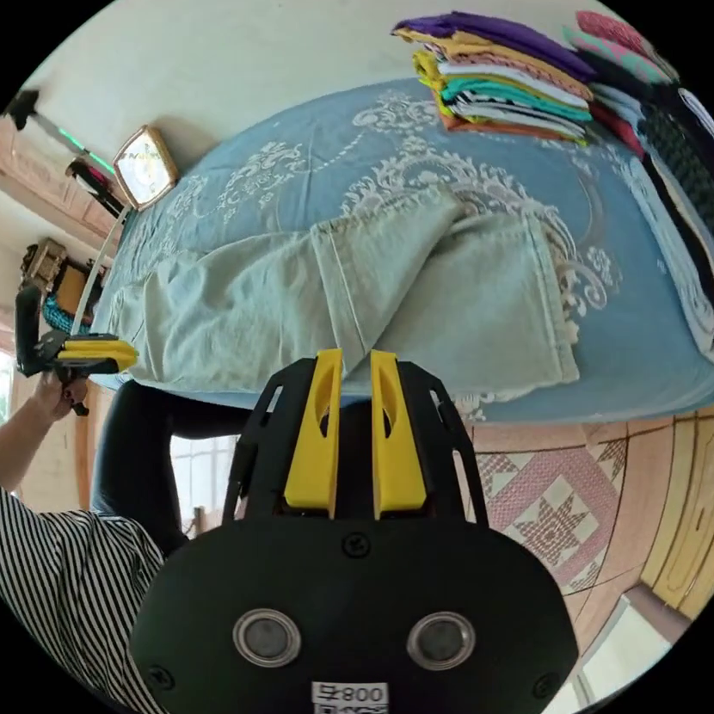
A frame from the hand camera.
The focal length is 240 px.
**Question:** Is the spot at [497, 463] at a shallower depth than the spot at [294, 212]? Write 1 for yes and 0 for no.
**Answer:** 0

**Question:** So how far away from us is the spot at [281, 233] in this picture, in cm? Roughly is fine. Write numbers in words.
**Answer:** Thirty-nine centimetres.

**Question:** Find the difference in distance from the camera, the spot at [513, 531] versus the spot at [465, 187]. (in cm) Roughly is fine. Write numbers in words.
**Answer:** Thirty-two centimetres.

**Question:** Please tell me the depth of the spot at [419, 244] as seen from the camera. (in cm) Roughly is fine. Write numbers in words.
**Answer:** Twenty-nine centimetres.

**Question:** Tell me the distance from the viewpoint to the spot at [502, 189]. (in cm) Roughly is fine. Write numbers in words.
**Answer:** Thirty centimetres.

